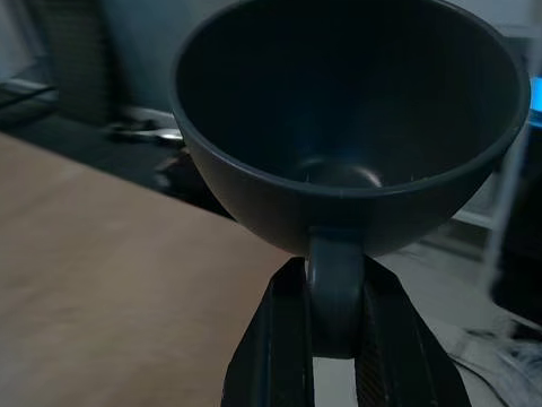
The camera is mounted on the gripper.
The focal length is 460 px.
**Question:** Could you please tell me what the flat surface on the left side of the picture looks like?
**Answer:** It is a plain, light brown surface, like a tabletop.

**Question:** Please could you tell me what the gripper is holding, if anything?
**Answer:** A dark grey cup-shaped object, by its stem

**Question:** How far is it from the spot at pixel (x=398, y=8) over to the dark bowl located at (x=348, y=117)?
**Answer:** 4.3 cm.

**Question:** How much distance separates the camera from the dark bowl located at (x=348, y=117)?
**Answer:** 16.5 cm.

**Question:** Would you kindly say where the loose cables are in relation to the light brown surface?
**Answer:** To the right of it

